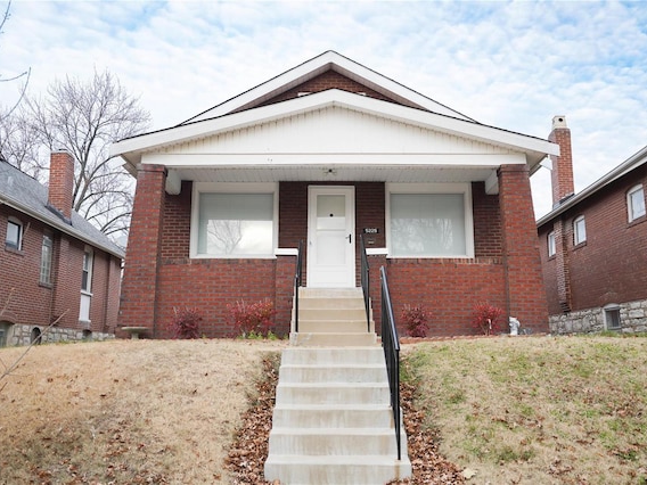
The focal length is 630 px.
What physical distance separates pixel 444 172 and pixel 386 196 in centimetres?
133

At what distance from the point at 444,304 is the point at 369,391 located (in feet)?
16.7

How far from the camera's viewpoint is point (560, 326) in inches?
692

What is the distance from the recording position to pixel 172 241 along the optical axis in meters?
12.4

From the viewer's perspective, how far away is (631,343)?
8.16 metres

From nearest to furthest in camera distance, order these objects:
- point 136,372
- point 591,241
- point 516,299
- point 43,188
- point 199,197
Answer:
point 136,372, point 516,299, point 199,197, point 591,241, point 43,188

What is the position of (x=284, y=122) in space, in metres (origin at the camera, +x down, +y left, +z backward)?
(-2.12, 0.69, -11.13)

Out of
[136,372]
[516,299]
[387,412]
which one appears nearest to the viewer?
[387,412]

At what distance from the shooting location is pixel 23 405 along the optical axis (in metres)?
6.52

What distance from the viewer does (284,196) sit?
1258 cm

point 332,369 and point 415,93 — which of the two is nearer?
point 332,369

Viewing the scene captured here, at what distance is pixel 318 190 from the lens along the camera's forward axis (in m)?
12.6

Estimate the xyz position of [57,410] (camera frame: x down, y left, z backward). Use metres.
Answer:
(1.70, 2.70, -6.42)

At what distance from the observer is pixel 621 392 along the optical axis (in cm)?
660

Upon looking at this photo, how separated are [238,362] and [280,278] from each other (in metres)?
3.44

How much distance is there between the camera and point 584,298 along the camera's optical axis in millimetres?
15840

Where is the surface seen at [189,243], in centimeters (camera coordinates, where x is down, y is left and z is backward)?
(1, 261, -1235)

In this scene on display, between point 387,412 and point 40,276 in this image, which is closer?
point 387,412

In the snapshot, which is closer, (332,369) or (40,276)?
(332,369)

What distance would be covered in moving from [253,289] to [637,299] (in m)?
8.02

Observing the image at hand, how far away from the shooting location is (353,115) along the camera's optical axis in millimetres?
11161

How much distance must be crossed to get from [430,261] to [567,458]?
20.3ft

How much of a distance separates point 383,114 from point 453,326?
13.0 ft
